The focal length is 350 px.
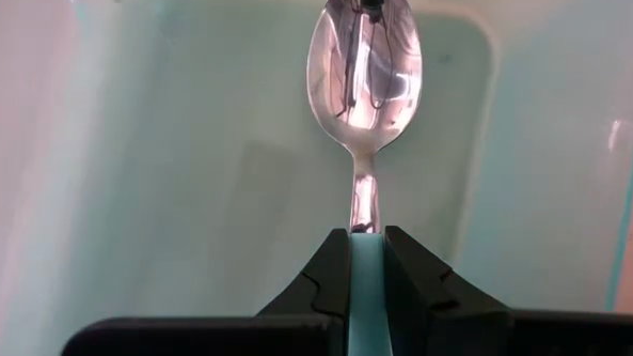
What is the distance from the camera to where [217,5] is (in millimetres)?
142

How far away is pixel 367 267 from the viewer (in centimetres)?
9.0

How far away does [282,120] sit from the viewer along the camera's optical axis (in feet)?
0.443

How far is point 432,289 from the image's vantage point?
0.216 ft

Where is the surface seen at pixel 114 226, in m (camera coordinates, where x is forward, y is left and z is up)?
(0.145, 0.083, -0.020)

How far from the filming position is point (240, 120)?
0.452 ft

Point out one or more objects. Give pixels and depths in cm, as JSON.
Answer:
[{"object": "silver spoon", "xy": [364, 83], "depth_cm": 10.7}, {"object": "green bin", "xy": [146, 146], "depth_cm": 14.4}]

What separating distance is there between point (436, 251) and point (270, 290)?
64 mm

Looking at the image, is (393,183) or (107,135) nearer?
(393,183)

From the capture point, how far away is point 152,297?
140 millimetres

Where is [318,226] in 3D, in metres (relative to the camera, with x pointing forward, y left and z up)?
(0.130, -0.001, -0.018)

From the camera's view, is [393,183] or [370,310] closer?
[370,310]

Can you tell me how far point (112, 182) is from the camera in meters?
0.146

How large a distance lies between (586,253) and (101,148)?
0.190 meters

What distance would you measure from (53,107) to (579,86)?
8.24 inches

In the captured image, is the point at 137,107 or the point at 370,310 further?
the point at 137,107

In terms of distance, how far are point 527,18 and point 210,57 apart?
121 millimetres

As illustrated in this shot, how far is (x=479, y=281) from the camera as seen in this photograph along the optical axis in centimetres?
12.0
